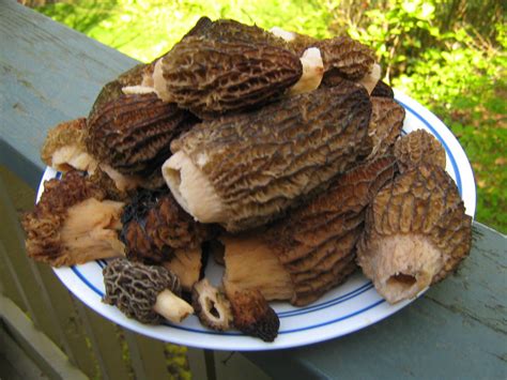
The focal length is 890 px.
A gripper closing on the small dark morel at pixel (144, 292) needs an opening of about 0.030 meters.
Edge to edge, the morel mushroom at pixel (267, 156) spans 0.054 meters.
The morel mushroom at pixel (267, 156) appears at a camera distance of 0.474 meters.
